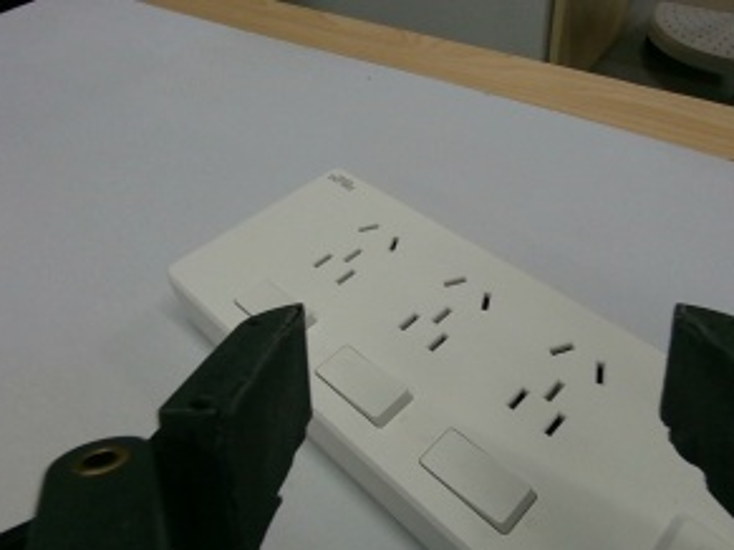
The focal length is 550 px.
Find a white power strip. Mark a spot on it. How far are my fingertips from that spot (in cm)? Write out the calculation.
Where the fingertips would meet: at (481, 334), depth: about 11.2 cm
White power strip: at (485, 389), depth: about 16.0 cm
Forward = object depth - fingertip depth = 16.0 - 11.2 = 4.8 cm
Right of the fingertips: about 0.5 cm
Down from the fingertips: about 1.9 cm
Total distance = sqrt(forward^2 + right^2 + down^2) = sqrt(4.8^2 + 0.5^2 + 1.9^2) = 5.2 cm
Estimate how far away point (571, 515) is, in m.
0.135
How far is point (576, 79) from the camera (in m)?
0.381
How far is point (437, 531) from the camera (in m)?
0.137
